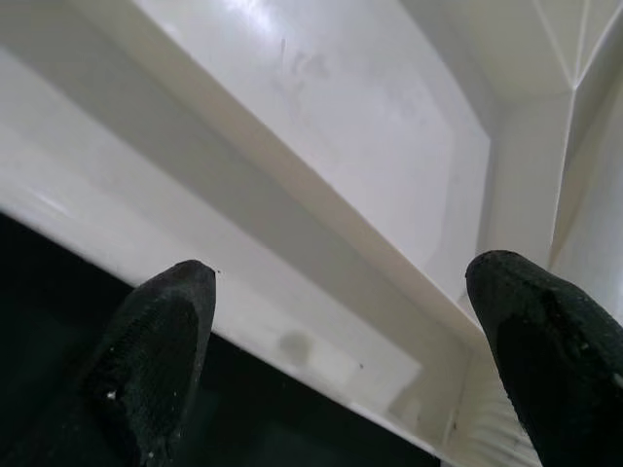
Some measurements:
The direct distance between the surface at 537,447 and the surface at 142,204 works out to 12.2 cm.
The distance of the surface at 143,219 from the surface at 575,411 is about 12.2 cm.
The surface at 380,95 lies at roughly 18.6 cm from the camera.
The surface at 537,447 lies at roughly 7.1 cm from the camera.
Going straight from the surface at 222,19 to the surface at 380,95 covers 8.1 cm.
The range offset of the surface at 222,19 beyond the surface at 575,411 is 7.8 cm.
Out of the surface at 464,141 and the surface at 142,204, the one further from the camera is the surface at 464,141.
